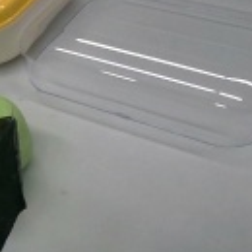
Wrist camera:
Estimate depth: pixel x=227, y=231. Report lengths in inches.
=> roughly 6.2 inches
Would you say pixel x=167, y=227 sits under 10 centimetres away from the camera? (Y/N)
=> N
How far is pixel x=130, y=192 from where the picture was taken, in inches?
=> roughly 6.9 inches
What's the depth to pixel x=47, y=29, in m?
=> roughly 0.239 metres
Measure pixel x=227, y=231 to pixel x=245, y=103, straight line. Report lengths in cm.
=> roughly 6.8 centimetres
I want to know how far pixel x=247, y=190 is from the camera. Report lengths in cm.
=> roughly 16.9 centimetres
